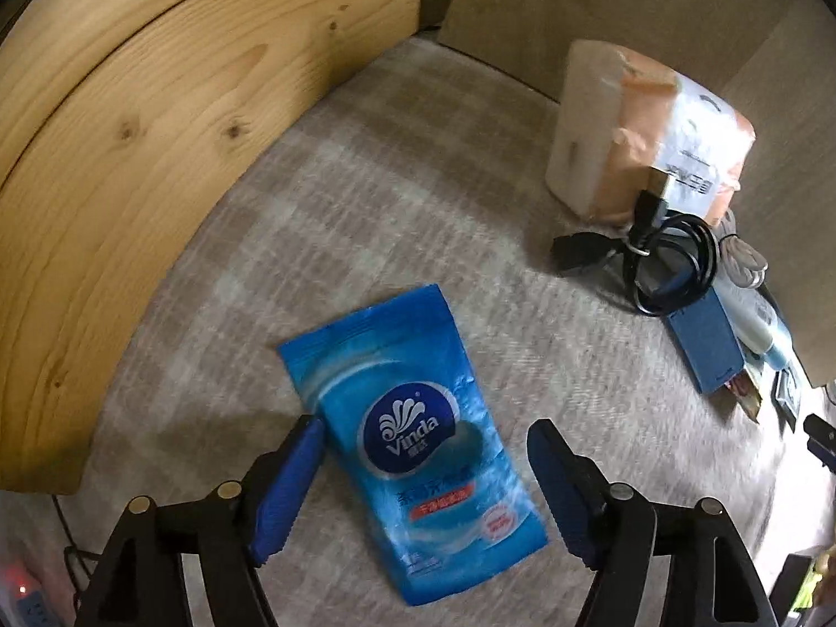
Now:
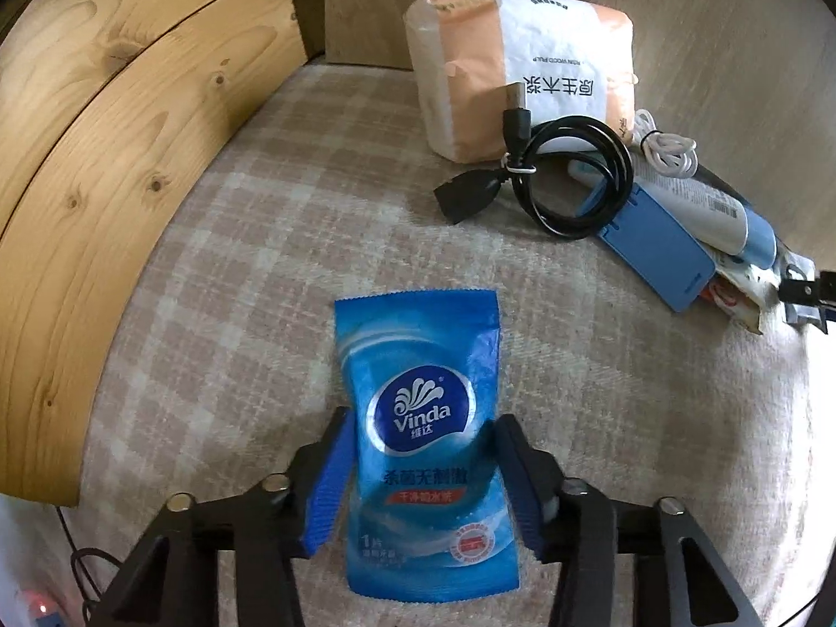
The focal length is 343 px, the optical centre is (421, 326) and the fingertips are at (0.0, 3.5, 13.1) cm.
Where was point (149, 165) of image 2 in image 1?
[232, 105]
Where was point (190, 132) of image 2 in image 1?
[287, 77]
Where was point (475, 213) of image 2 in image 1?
[581, 271]
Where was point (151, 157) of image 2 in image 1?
[237, 96]
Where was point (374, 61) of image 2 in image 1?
[492, 61]
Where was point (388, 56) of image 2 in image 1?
[511, 63]
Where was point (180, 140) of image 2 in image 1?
[274, 84]
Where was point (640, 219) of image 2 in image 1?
[702, 311]
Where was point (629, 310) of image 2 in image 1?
[673, 386]
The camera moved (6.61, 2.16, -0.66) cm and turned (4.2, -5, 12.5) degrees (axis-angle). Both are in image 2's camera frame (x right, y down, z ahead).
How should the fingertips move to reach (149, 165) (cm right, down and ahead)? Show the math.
Same point in image 1: (232, 105)
Lens distortion: too large to triangulate
Estimated depth: about 14.7 cm
Right of the camera: about -17.2 cm
Down from the camera: about -10.2 cm
From the fingertips = (right, down, depth) - fingertips = (-17.2, -10.2, 14.7) - (0.0, 3.5, 13.1) = (-17.2, -13.7, 1.6) cm
Would closing now pinch that exact spot? no
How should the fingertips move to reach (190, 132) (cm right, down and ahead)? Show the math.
Same point in image 1: (287, 77)
Lens distortion: too large to triangulate
Estimated depth: about 16.5 cm
Right of the camera: about -15.7 cm
Down from the camera: about -13.2 cm
From the fingertips = (right, down, depth) - fingertips = (-15.7, -13.2, 16.5) - (0.0, 3.5, 13.1) = (-15.7, -16.7, 3.4) cm
Would closing now pinch that exact spot? no
